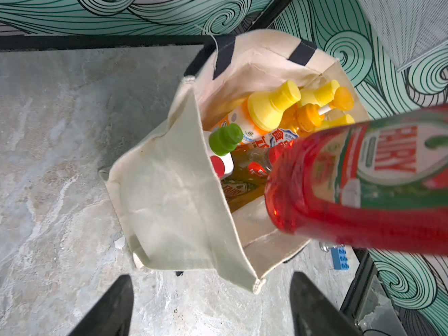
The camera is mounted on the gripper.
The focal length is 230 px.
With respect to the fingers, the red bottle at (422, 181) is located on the right.
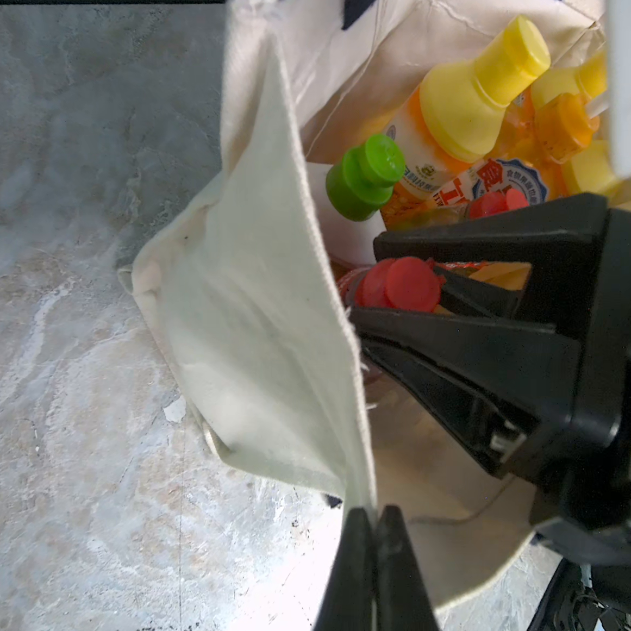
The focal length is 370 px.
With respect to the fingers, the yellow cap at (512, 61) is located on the right.
